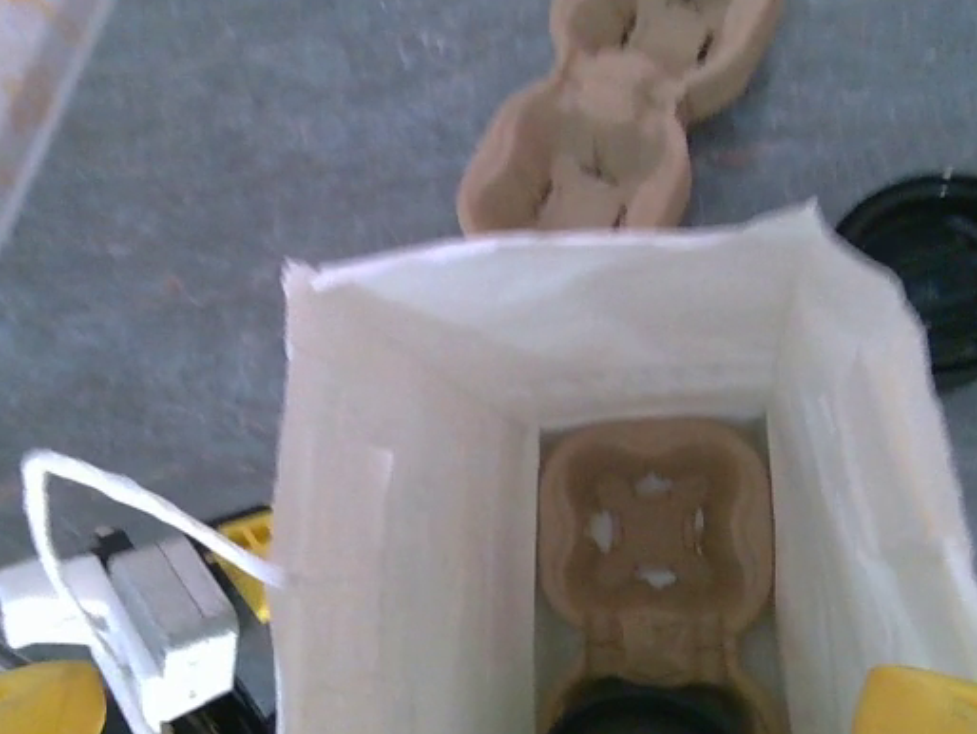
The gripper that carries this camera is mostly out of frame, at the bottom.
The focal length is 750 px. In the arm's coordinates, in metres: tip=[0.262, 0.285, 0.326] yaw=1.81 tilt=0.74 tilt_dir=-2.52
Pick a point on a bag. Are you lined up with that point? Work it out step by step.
Bag: at (413, 599)
Going straight down, the gripper lands at: (664, 619)
Gap right in the image: about -0.062 m
Gap up in the image: about 0.011 m
Image right, in the arm's axes = (cos(yaw), sin(yaw)) = (cos(1.81), sin(1.81)) = (-0.237, 0.972)
Image up, in the arm's axes = (-sin(yaw), cos(yaw)) = (-0.972, -0.237)
Move = gap right * image right + gap up * image up = -0.062 * (-0.237, 0.972) + 0.011 * (-0.972, -0.237) = (0.004, -0.063) m
New position = tip + move = (0.262, 0.285) + (0.004, -0.063) = (0.266, 0.222) m
Distance to move = sqrt(0.004^2 + (-0.063)^2) = 0.063 m
Lined up (within 0.02 m)? 0.063 >= 0.02, so no
